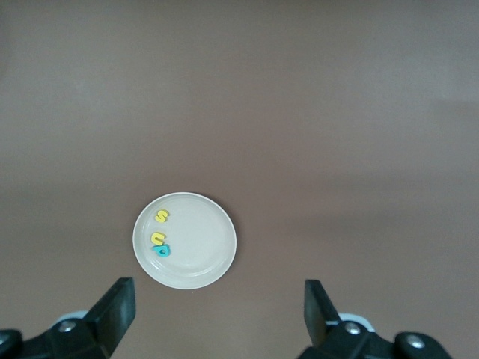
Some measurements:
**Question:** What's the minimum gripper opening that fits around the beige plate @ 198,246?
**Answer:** 20 centimetres

